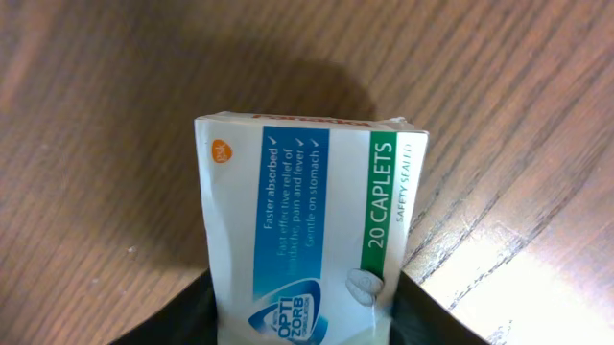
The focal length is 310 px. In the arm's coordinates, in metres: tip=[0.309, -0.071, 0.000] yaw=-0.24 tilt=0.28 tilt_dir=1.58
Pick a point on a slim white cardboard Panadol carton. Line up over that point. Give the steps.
Slim white cardboard Panadol carton: pixel (310, 178)
Where the gripper would land: (303, 285)
Error right in the picture ≈ 0.003 m
Error up in the picture ≈ 0.038 m
Picture right, in the arm's axes = (cos(yaw), sin(yaw)) = (cos(-0.24), sin(-0.24)) = (0.971, -0.238)
Picture up, in the arm's axes = (-sin(yaw), cos(yaw)) = (0.238, 0.971)
Move = error right * picture right + error up * picture up = 0.003 * (0.971, -0.238) + 0.038 * (0.238, 0.971) = (0.012, 0.036) m
Goal = tip + move = (0.309, -0.071) + (0.012, 0.036) = (0.321, -0.035) m
Length of the move = sqrt(0.012^2 + 0.036^2) = 0.038 m
Lined up already (within 0.02 m)? 0.038 >= 0.02, so no
